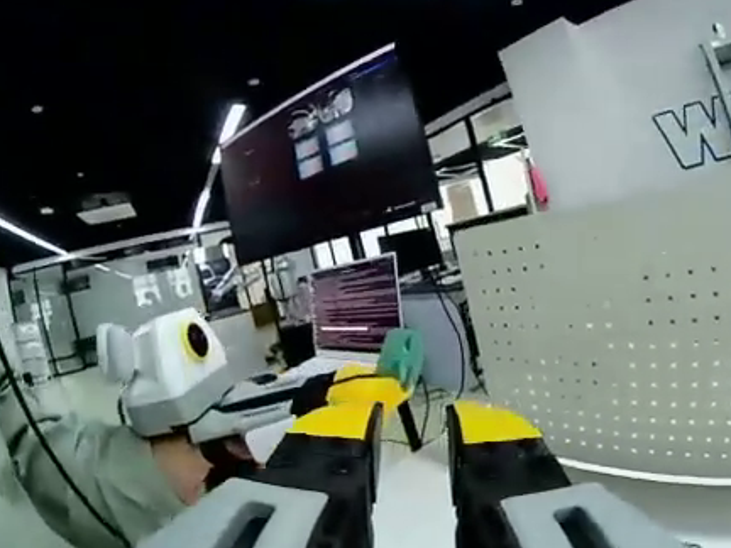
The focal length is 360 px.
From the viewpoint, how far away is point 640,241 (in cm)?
28.0

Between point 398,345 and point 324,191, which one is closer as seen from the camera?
point 398,345

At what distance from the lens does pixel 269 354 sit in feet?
12.915

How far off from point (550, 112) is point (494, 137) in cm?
127.8

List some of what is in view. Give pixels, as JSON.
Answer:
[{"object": "plate", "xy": [726, 327]}]

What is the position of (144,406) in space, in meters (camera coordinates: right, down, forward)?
(-0.131, 0.081, 0.172)

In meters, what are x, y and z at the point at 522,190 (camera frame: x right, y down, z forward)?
(1.652, -0.872, 3.460)

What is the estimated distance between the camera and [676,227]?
242 mm

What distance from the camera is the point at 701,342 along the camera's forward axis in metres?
0.236

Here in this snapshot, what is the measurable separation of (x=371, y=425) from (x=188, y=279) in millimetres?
5697

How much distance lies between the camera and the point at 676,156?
1.724 m

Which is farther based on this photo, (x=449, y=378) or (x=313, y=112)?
(x=449, y=378)

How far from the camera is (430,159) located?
62.0 cm

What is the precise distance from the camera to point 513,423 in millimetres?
90

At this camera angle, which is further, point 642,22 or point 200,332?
point 642,22

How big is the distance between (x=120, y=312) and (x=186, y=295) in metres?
1.121

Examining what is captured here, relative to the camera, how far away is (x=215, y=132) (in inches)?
132.51

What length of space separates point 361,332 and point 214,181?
13.533 ft
